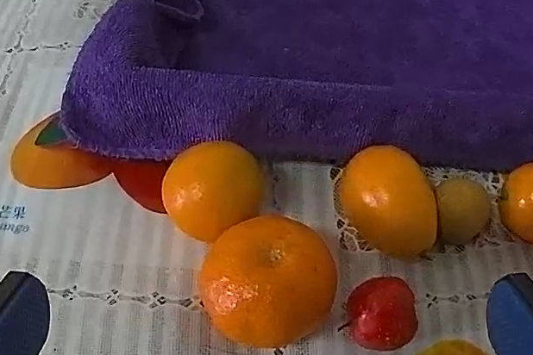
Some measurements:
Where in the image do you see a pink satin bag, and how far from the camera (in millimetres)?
The camera can't see the pink satin bag from here.
Where in the image can you see a small red fruit?
column 380, row 310
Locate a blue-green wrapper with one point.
I'd need a view that shows the blue-green wrapper, and this one doesn't.
Checking: how far is the purple towel seen at column 409, row 11 from my camera right now?
About 282 mm.
